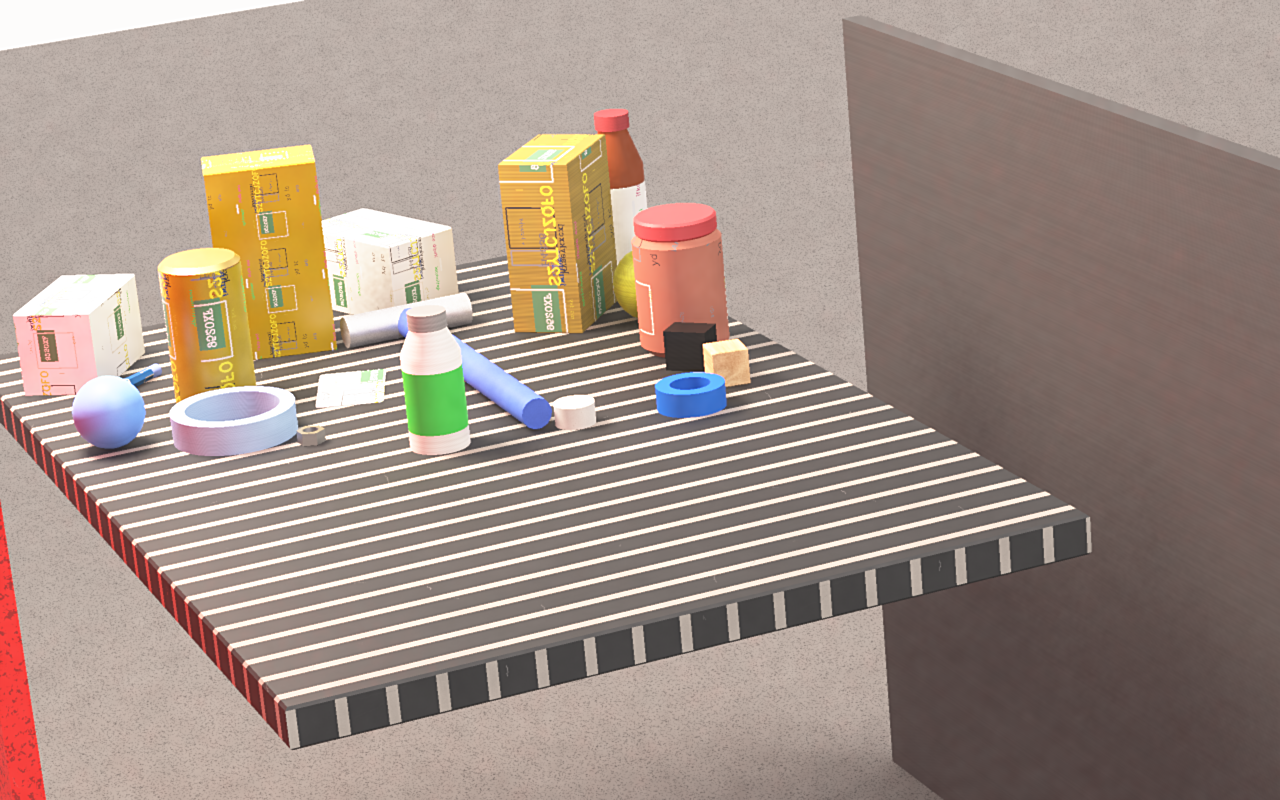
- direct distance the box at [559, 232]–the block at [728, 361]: 0.2 meters
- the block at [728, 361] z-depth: 2.7 meters
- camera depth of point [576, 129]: 6.1 meters
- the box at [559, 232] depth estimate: 2.8 meters
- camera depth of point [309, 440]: 2.6 meters
